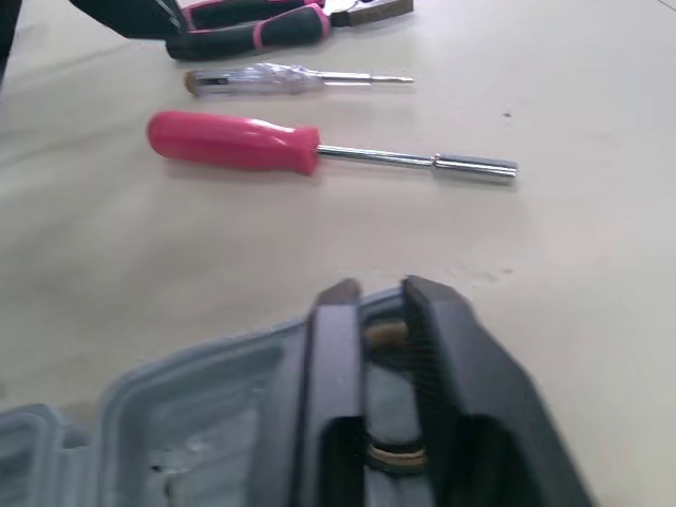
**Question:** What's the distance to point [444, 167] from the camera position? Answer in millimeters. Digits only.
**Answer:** 189

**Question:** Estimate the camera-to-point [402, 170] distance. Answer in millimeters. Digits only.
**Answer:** 195

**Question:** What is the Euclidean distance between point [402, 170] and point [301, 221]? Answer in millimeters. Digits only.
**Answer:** 53

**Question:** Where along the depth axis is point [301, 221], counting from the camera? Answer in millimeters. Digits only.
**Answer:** 189

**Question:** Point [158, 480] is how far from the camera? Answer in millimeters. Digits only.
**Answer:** 131

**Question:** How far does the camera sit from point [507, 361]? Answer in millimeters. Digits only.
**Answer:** 67

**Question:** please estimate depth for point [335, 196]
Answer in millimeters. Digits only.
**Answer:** 193

